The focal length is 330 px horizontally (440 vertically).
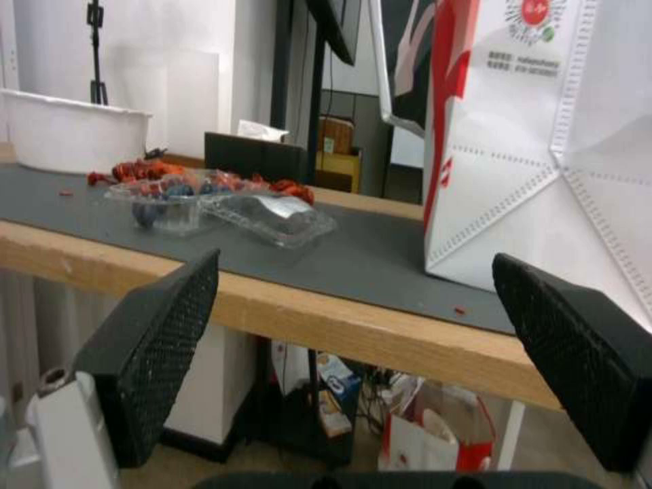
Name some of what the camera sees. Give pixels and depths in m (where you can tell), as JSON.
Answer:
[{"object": "container", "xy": [170, 204]}, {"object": "takeout bag", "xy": [544, 149], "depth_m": 0.293}, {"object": "lid", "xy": [272, 214], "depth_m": 0.371}]

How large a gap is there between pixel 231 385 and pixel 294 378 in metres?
0.255

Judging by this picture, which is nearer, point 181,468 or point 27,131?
point 27,131

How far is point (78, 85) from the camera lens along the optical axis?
1001mm

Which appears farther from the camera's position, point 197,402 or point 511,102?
point 197,402

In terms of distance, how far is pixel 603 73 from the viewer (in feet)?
0.898

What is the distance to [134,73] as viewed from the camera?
3.161ft

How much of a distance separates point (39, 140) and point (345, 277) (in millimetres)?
555

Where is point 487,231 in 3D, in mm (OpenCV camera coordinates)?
(153, -9, 314)

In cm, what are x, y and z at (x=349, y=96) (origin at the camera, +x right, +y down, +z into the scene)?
(18.0, -92.1, 273.4)

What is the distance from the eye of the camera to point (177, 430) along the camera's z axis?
1142 mm

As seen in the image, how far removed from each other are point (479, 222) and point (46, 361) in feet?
4.825

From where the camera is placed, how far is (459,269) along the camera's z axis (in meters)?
0.326

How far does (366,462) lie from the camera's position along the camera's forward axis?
1.197 meters

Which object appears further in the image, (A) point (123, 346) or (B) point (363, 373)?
(B) point (363, 373)

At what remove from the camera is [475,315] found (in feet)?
0.876

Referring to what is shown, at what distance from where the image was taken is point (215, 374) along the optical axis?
1.074 m

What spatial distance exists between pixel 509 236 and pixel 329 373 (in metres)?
1.234
